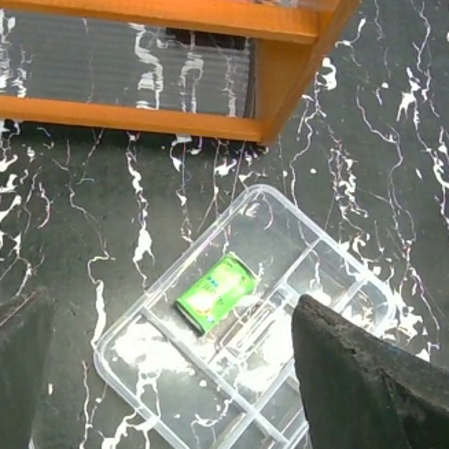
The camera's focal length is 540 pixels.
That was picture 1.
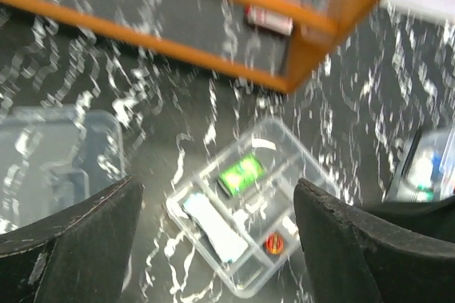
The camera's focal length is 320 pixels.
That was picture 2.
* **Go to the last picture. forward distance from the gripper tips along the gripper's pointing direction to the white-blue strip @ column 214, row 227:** 9.9 cm
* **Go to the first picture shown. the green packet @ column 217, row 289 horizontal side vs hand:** right
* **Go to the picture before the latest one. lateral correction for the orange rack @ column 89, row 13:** 5.2 cm to the left
